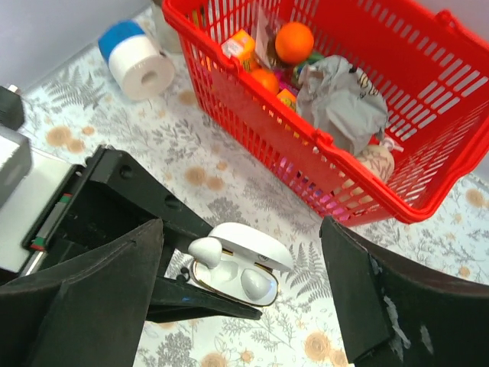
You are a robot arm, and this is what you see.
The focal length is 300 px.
1. Work out how far the gripper fingertips are from the case @ (x=237, y=267). No need to be exact.
4 centimetres
